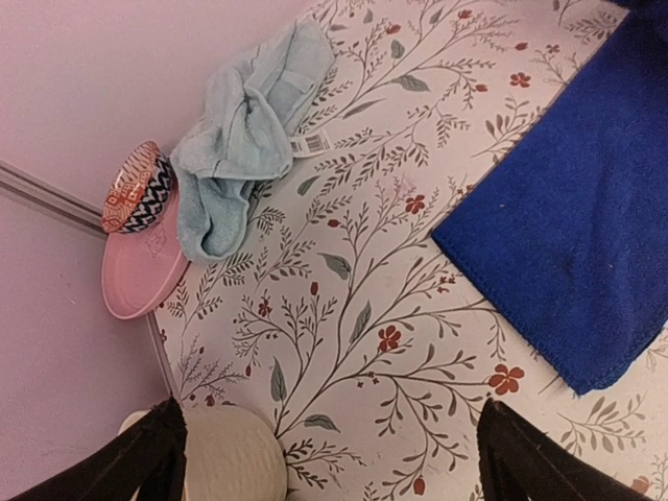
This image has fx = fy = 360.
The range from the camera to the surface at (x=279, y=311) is 26.4 cm.
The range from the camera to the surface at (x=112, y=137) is 41.0 cm.
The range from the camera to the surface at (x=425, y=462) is 17.4 cm.
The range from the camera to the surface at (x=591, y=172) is 17.3 cm.
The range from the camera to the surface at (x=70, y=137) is 37.3 cm.
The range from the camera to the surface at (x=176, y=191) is 37.3 cm.
